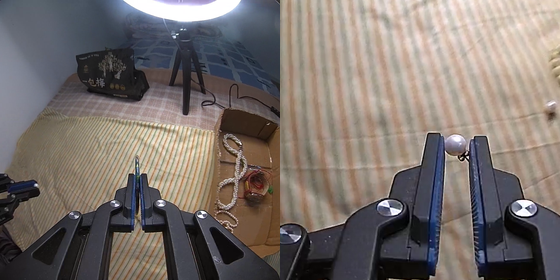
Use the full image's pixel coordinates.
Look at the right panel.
What is the distance between the camera and the spot at pixel (338, 33)?
Looks like 0.251 m.
Under 0.49 m from the camera, the spot at pixel (419, 63)?
yes
The spot at pixel (495, 24) or the small pearl earring at (454, 145): which one is farther away from the camera?
It would be the spot at pixel (495, 24).
